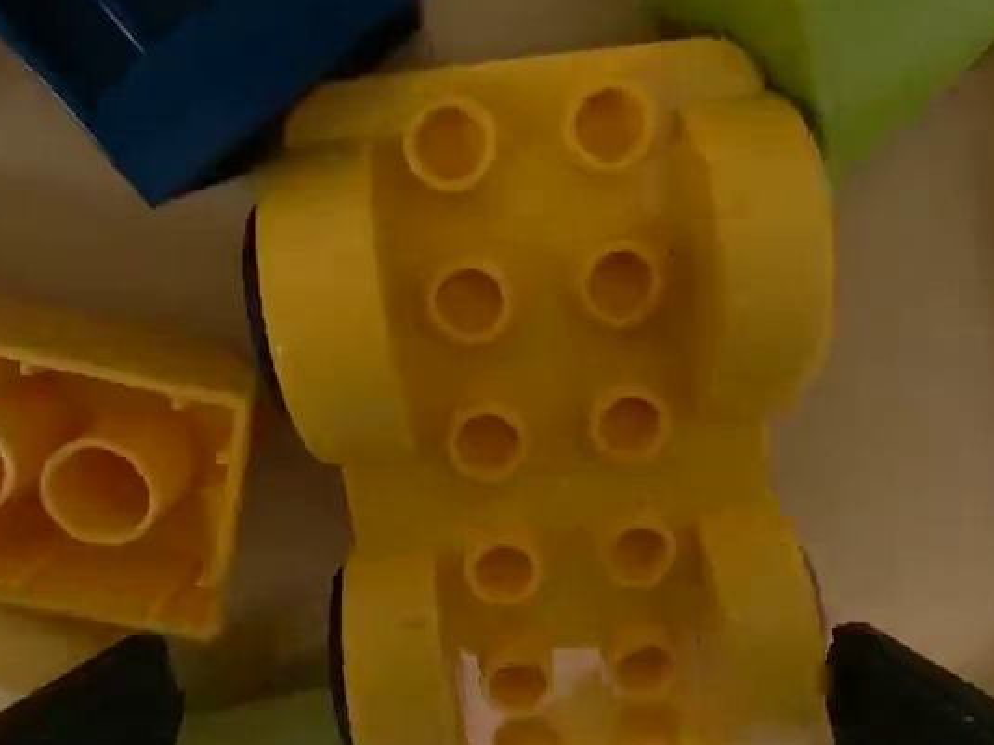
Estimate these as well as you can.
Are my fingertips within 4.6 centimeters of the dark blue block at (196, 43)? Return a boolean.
false
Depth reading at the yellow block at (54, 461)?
approximately 8.2 centimeters
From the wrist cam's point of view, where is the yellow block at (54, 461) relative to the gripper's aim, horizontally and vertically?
left by 5.1 centimeters, then up by 3.1 centimeters
